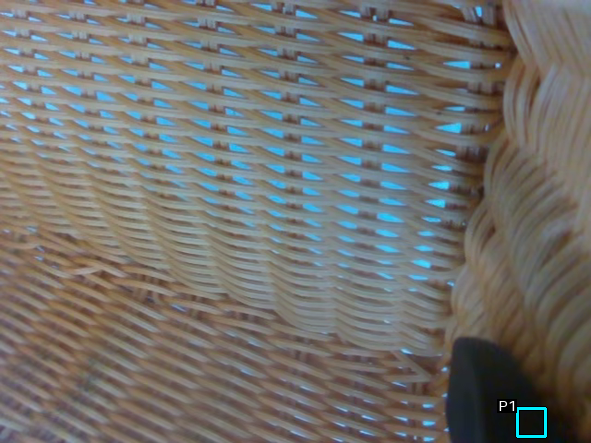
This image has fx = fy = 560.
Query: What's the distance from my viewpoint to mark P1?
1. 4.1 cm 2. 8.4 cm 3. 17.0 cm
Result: 2. 8.4 cm
